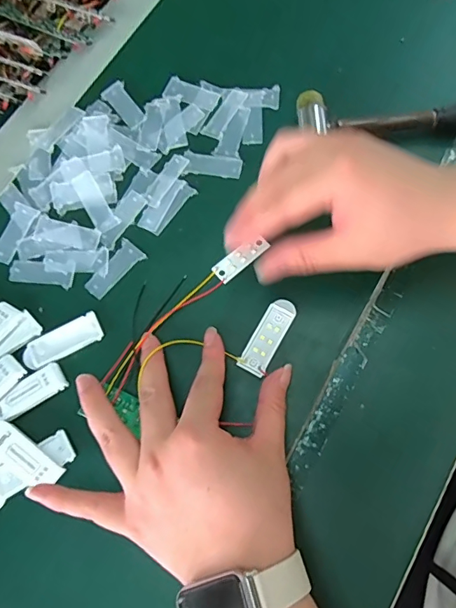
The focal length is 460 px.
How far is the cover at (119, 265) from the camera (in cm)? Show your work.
Edge pixels: (135, 246), (93, 296)
Physical size ≈ 4.9 cm
Apparent size = √((135 - 93)² + (296 - 246)²) = 65 px
Depth = focal length · physical size / apparent size = 460 · 4.9 / 65 = 34.7 cm
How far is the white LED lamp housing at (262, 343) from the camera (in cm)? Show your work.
Edge pixels: (288, 300), (247, 372)
Physical size ≈ 5.9 cm
Apparent size = √((288 - 247)² + (372 - 300)²) = 83 px
Depth = focal length · physical size / apparent size = 460 · 5.9 / 83 = 32.7 cm
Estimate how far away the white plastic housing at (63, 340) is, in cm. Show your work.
Edge pixels: (22, 360), (100, 323)
Physical size ≈ 6.2 cm
Apparent size = √((100 - 22)² + (360 - 323)²) = 86 px
Depth = focal length · physical size / apparent size = 460 · 6.2 / 86 = 33.2 cm
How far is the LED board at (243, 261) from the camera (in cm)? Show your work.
Edge pixels: (217, 277), (263, 239)
Physical size ≈ 4.5 cm
Apparent size = √((263 - 217)² + (277 - 239)²) = 60 px
Depth = focal length · physical size / apparent size = 460 · 4.5 / 60 = 34.5 cm
